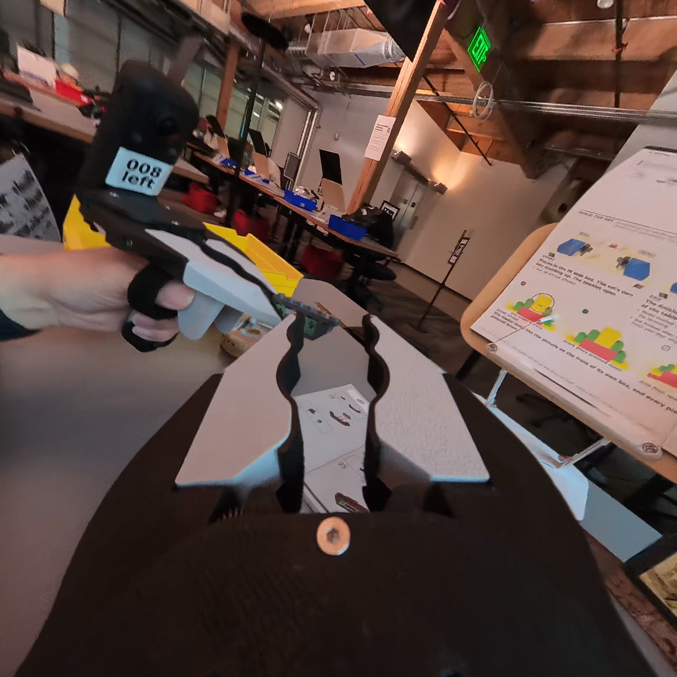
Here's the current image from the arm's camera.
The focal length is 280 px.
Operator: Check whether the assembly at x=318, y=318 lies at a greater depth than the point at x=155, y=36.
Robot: Nope.
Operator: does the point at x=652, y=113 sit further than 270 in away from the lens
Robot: Nope.
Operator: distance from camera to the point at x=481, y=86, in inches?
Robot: 140.0 in.
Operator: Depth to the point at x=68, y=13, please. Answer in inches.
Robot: 162.7 in.
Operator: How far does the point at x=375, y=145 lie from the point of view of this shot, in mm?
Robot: 3311 mm.
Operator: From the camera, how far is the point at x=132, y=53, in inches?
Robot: 175.0 in.
